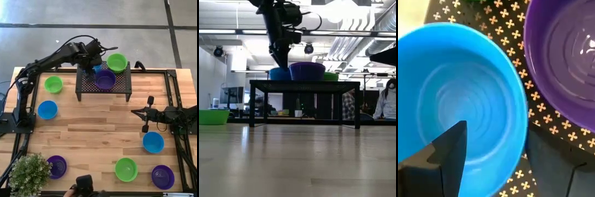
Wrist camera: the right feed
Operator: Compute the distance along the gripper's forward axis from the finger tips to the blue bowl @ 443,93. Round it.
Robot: ~4 centimeters
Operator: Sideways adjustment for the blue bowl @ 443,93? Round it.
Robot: left 4 centimeters
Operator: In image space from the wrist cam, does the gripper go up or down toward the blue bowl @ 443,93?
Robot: up
